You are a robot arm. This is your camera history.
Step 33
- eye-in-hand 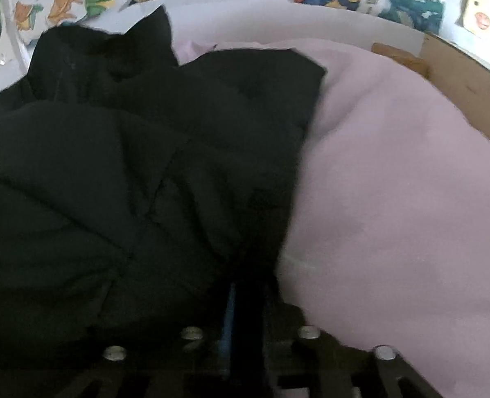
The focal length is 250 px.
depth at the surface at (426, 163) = 90 mm.
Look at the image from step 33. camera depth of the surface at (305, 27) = 335 mm.
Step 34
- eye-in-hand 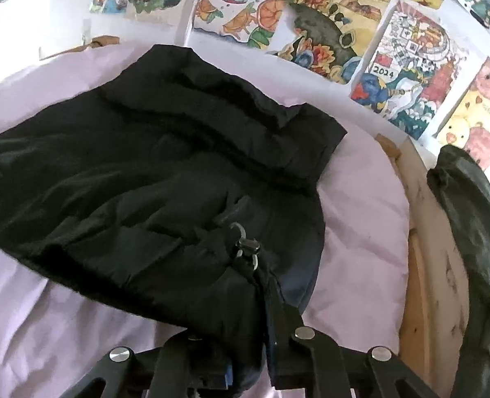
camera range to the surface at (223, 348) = 71 mm.
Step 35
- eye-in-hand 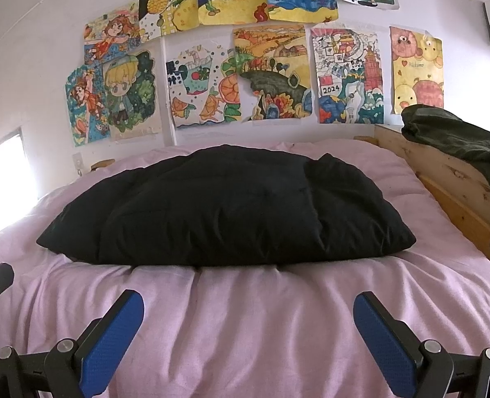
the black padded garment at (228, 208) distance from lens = 287 mm.
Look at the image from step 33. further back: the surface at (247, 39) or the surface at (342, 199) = The surface at (247, 39).
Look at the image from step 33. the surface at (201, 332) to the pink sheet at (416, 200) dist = 93 mm.
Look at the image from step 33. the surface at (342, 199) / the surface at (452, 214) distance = 48 mm.
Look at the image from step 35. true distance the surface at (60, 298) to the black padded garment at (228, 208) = 233 mm.
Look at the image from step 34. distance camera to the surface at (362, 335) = 247 mm.
